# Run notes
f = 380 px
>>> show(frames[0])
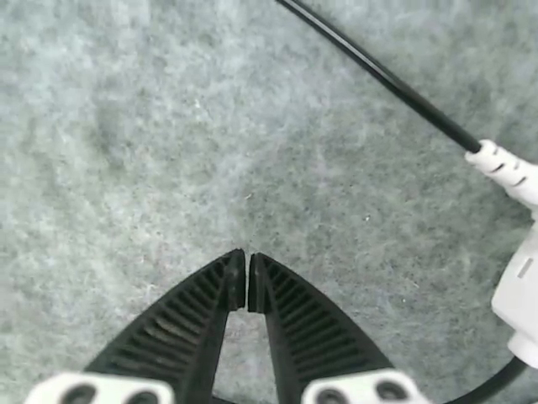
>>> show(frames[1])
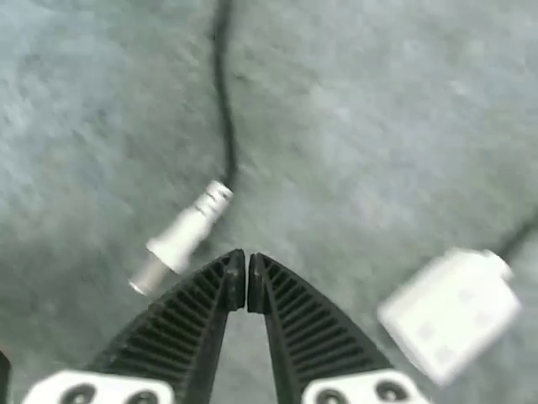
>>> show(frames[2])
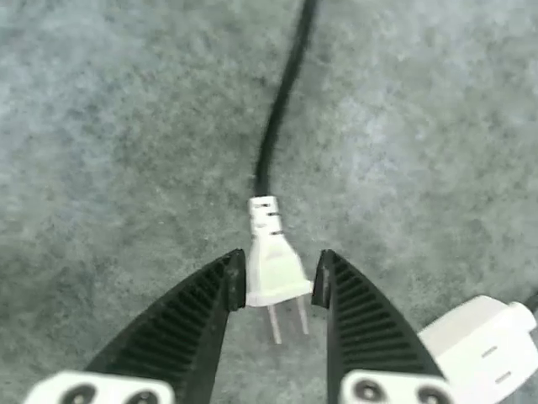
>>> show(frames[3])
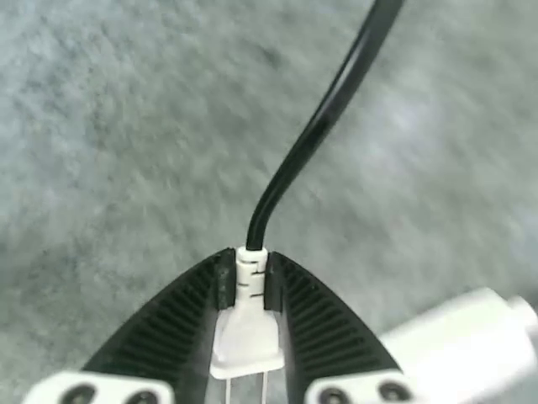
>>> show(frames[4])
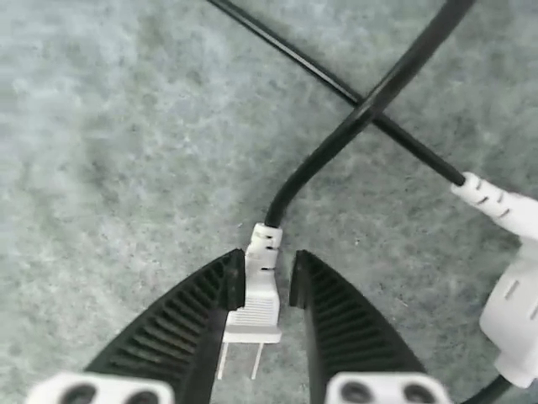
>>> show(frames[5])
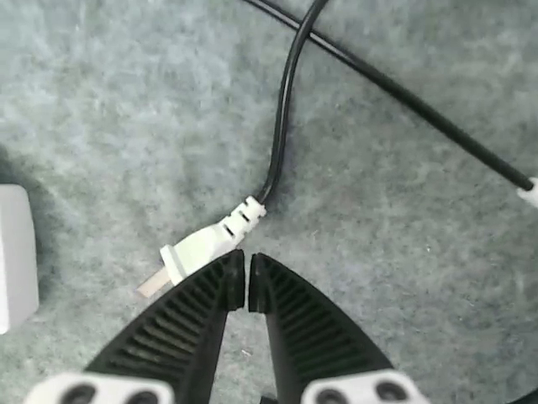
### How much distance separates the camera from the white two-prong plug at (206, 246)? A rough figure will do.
It's 0.14 meters away.

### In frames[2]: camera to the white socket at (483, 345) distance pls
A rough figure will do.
About 0.15 meters.

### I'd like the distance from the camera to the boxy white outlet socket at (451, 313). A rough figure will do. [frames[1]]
Depth: 0.16 meters.

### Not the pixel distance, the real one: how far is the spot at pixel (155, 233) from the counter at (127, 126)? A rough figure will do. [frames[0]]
About 0.04 meters, straight-line.

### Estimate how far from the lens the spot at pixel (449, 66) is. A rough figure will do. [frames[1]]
Maybe 0.19 meters.

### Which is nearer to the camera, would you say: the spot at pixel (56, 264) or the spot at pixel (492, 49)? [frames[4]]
the spot at pixel (492, 49)

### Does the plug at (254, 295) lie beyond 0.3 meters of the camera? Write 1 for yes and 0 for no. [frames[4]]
0

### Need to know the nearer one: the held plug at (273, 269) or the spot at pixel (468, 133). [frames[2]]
The nearer one is the held plug at (273, 269).

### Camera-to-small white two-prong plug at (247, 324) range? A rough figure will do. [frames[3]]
About 0.13 meters from the camera.

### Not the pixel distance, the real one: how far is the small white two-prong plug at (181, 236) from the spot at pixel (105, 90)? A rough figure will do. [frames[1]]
0.07 meters or so.

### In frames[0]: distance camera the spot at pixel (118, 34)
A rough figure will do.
Looks like 0.12 meters.

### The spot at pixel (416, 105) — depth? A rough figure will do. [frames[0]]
0.12 meters from the camera.

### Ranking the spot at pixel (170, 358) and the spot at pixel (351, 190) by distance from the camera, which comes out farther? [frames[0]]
I'd go with the spot at pixel (351, 190).

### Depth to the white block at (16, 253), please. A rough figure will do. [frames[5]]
That's 0.14 meters.

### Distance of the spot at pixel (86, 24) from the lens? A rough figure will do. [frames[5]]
Close to 0.12 meters.

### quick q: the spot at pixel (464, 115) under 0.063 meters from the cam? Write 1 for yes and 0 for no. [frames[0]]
0

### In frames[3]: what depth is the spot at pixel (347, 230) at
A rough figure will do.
0.15 meters from the camera.

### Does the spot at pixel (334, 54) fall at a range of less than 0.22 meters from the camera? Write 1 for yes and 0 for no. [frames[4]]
1

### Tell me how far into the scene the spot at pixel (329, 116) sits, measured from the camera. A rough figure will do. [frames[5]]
Depth: 0.13 meters.

